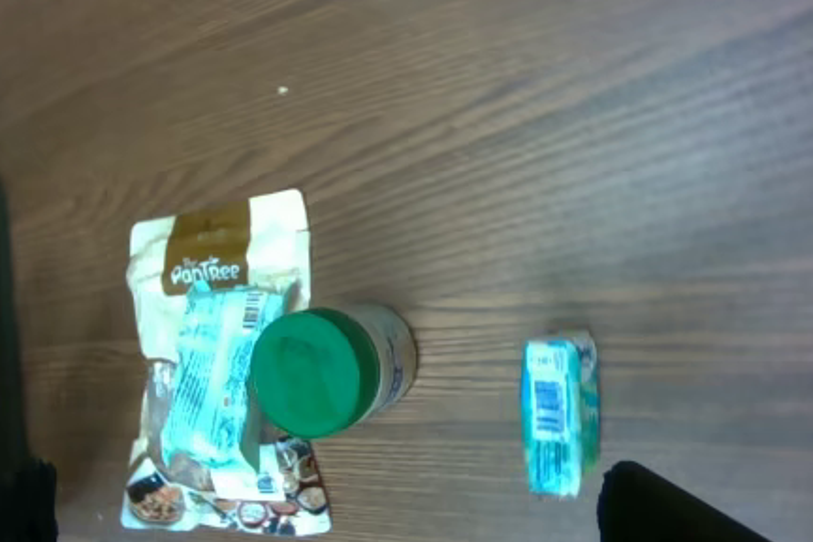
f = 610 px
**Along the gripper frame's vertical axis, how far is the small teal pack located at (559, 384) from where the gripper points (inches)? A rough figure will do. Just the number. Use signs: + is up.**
-4

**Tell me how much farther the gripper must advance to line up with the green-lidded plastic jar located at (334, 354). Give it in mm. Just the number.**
189

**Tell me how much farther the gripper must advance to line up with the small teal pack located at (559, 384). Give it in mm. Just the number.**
168

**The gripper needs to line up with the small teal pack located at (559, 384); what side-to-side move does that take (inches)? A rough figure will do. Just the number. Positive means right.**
4

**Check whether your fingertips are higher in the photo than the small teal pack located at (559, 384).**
no

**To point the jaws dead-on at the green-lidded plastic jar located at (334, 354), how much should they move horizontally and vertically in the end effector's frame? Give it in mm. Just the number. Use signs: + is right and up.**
-6, -97

